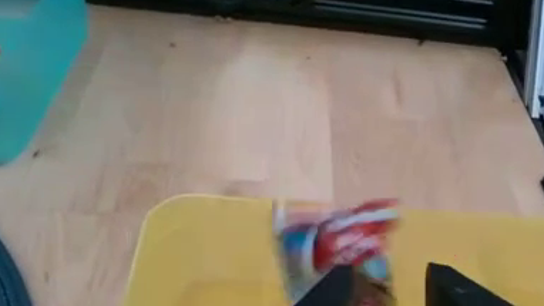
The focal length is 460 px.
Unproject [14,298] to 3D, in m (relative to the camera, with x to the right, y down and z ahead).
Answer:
(-0.135, 0.078, 0.262)

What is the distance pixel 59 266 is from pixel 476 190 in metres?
0.284

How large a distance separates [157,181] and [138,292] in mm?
125

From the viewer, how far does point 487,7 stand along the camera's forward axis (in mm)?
497

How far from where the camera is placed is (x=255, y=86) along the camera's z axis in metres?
0.410

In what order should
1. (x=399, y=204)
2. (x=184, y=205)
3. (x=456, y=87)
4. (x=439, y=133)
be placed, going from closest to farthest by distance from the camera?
(x=184, y=205)
(x=399, y=204)
(x=439, y=133)
(x=456, y=87)

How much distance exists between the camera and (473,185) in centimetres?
33.5

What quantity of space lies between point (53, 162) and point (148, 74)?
114mm

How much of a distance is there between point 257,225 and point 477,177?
19.6cm

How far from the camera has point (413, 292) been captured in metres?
0.265

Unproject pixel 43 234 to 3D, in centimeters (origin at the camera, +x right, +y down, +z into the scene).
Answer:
(-13.5, 4.9, 29.5)

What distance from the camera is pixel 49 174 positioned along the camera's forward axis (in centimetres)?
32.8

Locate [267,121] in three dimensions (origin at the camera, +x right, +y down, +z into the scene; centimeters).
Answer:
(-0.2, -2.4, 37.7)

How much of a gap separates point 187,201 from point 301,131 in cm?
16.1

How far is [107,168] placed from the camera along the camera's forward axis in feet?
1.098

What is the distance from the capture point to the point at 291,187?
0.328 meters

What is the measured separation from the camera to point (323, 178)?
0.335m

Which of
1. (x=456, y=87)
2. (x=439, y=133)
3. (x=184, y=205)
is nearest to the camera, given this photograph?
(x=184, y=205)

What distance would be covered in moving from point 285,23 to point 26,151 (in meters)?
0.264

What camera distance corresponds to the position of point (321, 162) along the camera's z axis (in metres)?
0.347

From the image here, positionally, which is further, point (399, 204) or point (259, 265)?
point (399, 204)

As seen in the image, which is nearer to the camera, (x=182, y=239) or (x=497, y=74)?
(x=182, y=239)

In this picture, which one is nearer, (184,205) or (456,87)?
(184,205)
